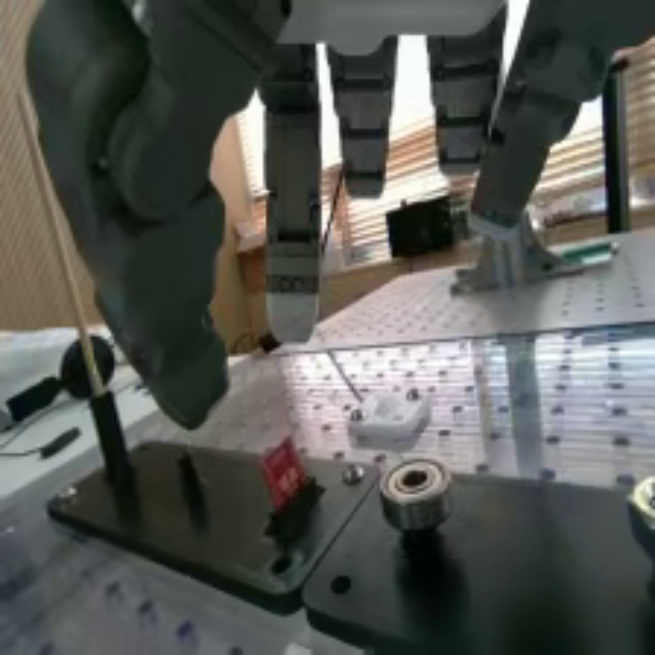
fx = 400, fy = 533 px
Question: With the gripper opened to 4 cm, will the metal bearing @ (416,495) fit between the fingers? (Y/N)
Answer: Y

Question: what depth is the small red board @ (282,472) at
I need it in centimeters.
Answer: It's roughly 16.7 cm from the lens.

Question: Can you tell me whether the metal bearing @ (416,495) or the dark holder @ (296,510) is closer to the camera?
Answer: The metal bearing is nearer.

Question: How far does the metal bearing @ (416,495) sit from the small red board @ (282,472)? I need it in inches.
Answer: Estimated: 2.5 in.

